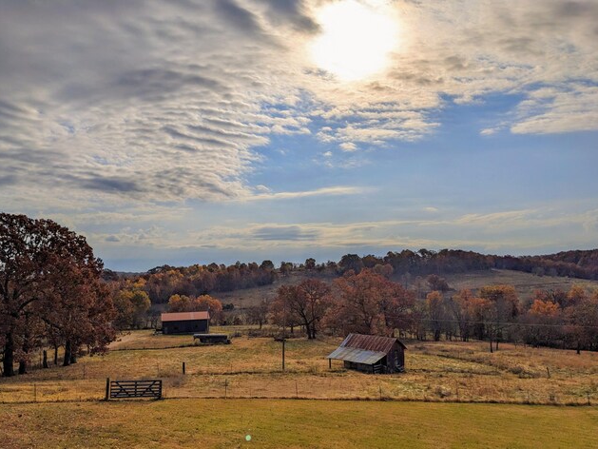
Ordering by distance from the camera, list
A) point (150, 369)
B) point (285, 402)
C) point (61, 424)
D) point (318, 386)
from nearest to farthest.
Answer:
point (61, 424) → point (285, 402) → point (318, 386) → point (150, 369)

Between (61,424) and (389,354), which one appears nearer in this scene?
(61,424)

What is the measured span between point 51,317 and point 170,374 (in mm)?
14568

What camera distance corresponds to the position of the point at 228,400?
127 feet

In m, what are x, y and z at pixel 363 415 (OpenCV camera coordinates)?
(4.84, 14.26, 35.54)

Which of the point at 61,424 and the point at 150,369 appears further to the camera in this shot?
the point at 150,369

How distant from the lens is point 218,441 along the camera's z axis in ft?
91.5

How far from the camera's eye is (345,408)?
37701 millimetres

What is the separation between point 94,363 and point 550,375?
5864 centimetres

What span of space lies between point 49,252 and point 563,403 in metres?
54.3

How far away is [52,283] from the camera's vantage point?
52.6 m

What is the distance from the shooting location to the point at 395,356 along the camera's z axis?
6175 cm

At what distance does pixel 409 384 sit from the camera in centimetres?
5000

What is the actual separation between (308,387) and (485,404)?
16.3 m

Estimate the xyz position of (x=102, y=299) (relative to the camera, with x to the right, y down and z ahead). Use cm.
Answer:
(-2544, 965, 6160)

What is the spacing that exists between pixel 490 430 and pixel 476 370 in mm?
30012

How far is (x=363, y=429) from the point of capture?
31.8 metres

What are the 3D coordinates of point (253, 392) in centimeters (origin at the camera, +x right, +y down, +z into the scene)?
(-413, 1520, 4308)

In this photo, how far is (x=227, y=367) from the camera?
2341 inches

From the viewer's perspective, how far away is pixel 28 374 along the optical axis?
54501mm

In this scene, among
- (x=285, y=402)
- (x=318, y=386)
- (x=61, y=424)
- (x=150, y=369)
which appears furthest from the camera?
(x=150, y=369)

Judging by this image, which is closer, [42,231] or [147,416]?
[147,416]

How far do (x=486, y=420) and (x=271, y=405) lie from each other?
16261 millimetres
